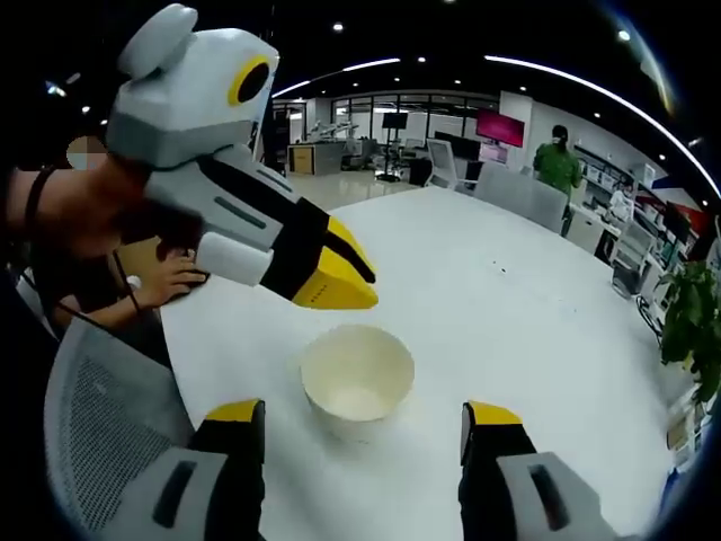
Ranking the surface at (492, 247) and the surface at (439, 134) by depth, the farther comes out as the surface at (439, 134).
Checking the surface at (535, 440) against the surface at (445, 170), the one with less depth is the surface at (535, 440).
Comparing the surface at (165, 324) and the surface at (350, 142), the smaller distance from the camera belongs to the surface at (165, 324).
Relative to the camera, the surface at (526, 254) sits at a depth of 54.6 centimeters.
